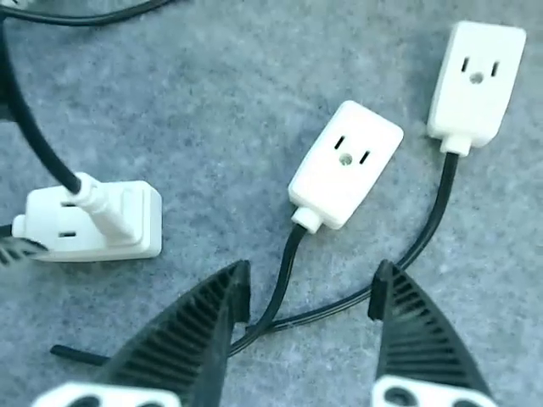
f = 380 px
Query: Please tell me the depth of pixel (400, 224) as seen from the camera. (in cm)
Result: 17.1 cm
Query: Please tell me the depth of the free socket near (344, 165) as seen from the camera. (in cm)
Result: 16.0 cm
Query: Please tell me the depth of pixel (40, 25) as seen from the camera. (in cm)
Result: 19.6 cm
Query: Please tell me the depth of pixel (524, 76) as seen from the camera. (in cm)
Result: 18.8 cm
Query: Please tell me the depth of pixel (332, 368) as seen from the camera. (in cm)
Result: 15.7 cm
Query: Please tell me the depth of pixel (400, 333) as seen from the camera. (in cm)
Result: 9.4 cm
